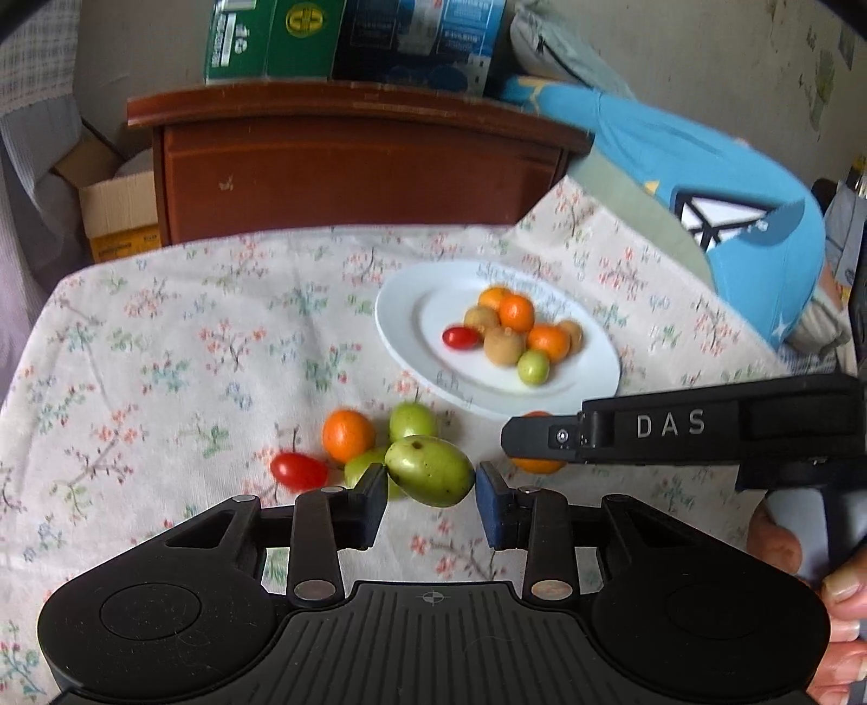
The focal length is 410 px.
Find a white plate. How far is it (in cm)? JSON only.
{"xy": [422, 299], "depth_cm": 34.0}
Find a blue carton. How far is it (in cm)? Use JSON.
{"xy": [438, 45], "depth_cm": 45.0}
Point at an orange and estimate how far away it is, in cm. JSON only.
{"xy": [347, 431], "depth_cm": 20.5}
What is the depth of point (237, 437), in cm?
21.5
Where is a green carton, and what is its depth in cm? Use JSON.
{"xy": [305, 50], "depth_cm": 24.6}
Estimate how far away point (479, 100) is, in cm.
33.7
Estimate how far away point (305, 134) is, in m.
0.311
